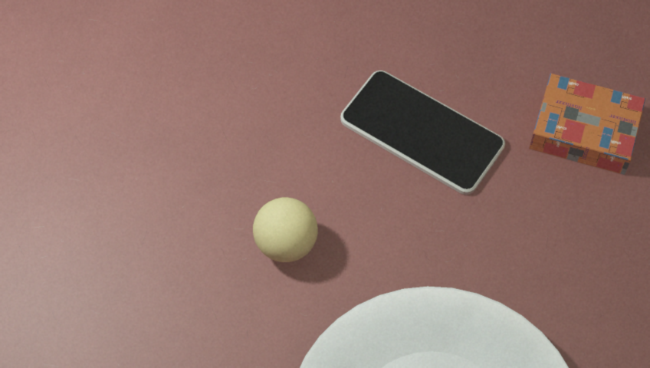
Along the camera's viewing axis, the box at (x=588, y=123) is 113.3 cm out.
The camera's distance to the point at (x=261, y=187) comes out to 113.5 cm.
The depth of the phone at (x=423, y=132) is 115.3 cm.
